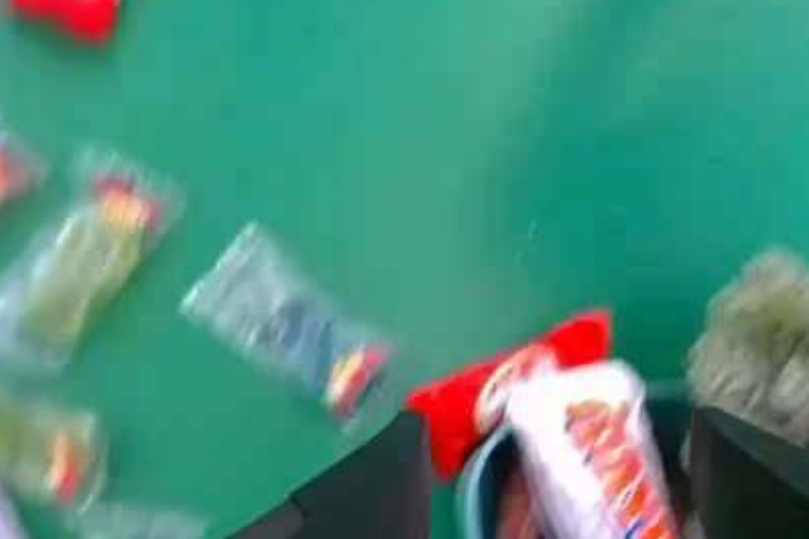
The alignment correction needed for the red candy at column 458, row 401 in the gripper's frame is 0.023 metres left and 0.048 metres down.
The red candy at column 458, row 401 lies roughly 0.129 metres from the fingertips.
